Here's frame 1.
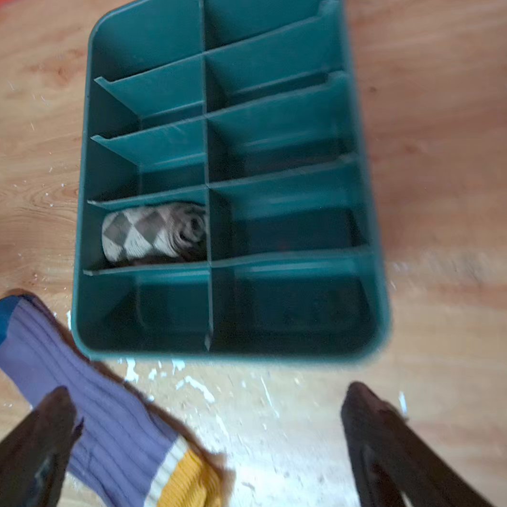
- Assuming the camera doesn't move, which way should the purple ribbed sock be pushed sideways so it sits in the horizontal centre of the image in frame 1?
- right
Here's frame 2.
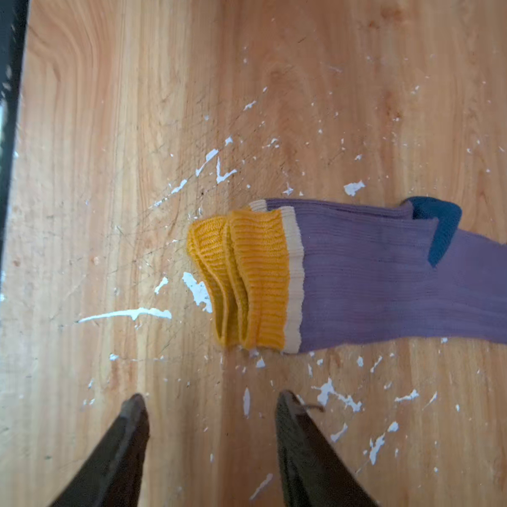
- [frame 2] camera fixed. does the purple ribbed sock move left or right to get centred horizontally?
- left
